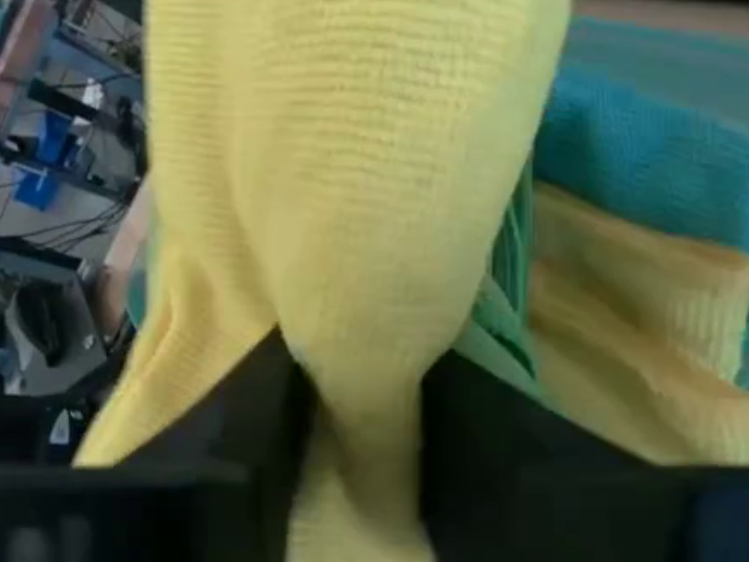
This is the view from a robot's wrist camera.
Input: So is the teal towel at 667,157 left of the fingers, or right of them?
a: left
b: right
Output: b
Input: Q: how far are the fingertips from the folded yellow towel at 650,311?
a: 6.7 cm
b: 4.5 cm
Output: a
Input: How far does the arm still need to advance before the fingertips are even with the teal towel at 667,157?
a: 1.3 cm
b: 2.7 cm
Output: b
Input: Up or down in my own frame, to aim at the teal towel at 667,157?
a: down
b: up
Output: b
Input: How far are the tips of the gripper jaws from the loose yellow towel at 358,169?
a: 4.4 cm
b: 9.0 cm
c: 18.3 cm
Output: a
